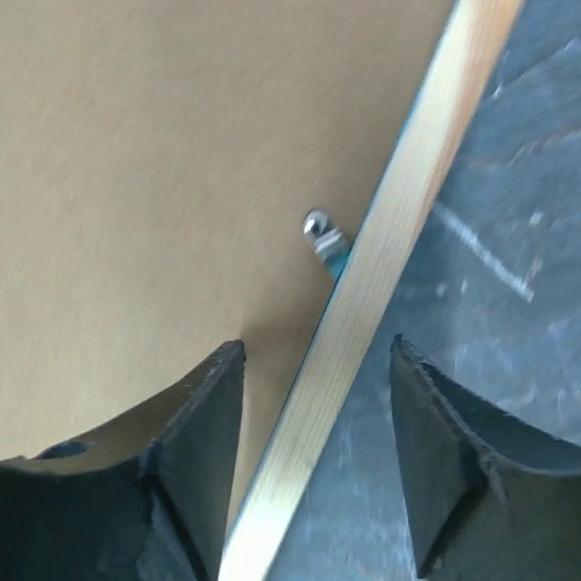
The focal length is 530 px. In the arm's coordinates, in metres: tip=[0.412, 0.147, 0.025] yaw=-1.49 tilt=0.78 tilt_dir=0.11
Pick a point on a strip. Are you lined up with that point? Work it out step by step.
Strip: pixel (479, 24)
Where the gripper would land if lowered vertically: (317, 344)
Gap right in the picture ≈ 0.047 m
Gap up in the picture ≈ 0.093 m
Picture right, in the arm's axes = (cos(yaw), sin(yaw)) = (cos(-1.49), sin(-1.49)) = (0.081, -0.997)
Picture up, in the arm's axes = (-sin(yaw), cos(yaw)) = (0.997, 0.081)
Move = gap right × picture right + gap up × picture up = 0.047 × (0.081, -0.997) + 0.093 × (0.997, 0.081) = (0.097, -0.039) m
New position = tip + move = (0.412, 0.147) + (0.097, -0.039) = (0.509, 0.108) m
Distance to move = √(0.097² + (-0.039)²) = 0.105 m
Lined up (within 0.02 m)? 0.105 ≥ 0.02, so no
